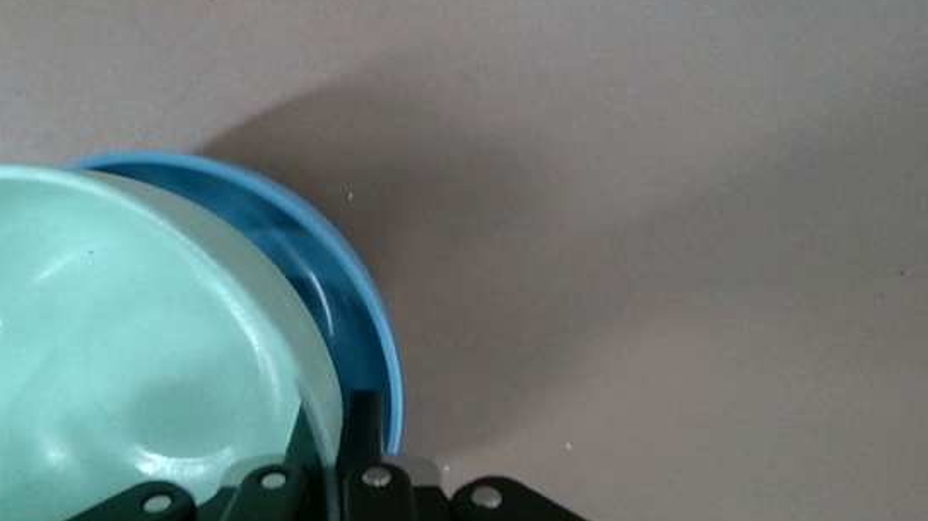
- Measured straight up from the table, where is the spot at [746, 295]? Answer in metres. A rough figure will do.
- ~0.00 metres
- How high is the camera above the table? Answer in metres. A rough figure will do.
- ~0.21 metres
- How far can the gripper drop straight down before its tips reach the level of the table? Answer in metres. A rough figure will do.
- ~0.06 metres
